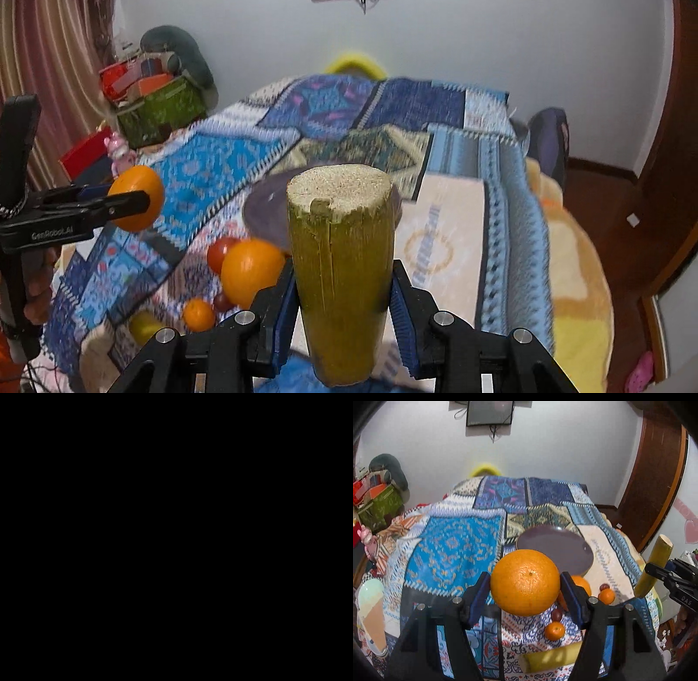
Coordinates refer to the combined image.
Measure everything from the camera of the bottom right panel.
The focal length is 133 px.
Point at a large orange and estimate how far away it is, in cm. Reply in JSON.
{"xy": [525, 582], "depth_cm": 9.5}
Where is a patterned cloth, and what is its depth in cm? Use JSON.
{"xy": [450, 547], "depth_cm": 26.5}
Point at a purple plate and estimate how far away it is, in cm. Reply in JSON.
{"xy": [555, 549], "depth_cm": 33.2}
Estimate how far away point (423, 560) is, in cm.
21.8
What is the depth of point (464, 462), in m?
0.992
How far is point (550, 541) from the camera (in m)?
0.353
